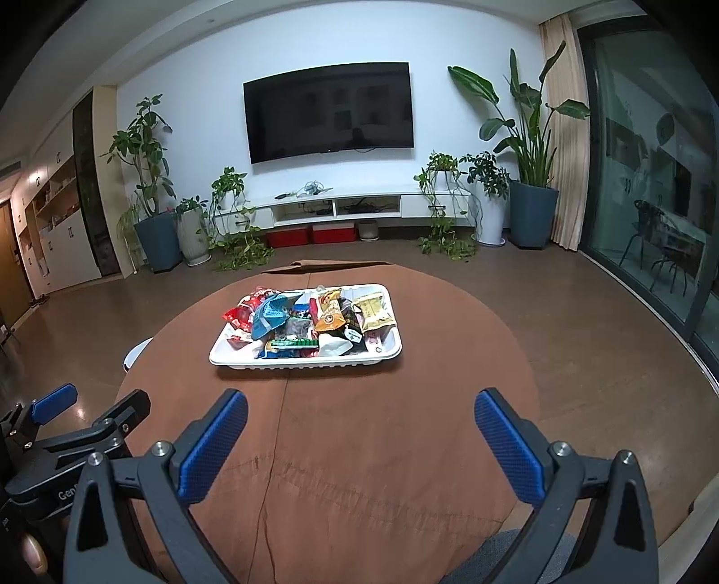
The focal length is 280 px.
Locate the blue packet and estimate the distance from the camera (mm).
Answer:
(268,315), 403 mm

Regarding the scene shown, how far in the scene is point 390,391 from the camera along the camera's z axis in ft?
1.076

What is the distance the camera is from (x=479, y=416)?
0.108m

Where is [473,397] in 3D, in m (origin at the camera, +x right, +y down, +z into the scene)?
(0.140, 0.105, 0.306)

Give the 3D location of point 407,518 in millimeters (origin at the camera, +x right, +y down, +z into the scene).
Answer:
(43, 183, 191)

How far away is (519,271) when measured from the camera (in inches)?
68.71

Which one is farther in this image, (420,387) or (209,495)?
(420,387)

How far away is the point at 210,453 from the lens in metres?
0.076

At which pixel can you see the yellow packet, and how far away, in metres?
[373, 309], 0.426 metres

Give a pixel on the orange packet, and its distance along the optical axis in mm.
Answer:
[330, 315], 404 mm

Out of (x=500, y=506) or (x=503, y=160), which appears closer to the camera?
(x=500, y=506)

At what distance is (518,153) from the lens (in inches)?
69.13

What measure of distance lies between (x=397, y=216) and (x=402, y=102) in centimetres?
98.2

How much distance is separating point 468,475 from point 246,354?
33.1 cm

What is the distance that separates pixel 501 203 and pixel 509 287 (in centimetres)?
78.6

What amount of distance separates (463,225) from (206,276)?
220.3cm

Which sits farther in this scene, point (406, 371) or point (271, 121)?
point (271, 121)

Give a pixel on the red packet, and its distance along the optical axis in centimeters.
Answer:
(244, 309), 42.9 centimeters

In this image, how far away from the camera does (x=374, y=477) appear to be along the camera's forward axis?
9.18 inches

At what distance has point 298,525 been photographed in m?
0.189

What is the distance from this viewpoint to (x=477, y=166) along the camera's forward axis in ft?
5.789
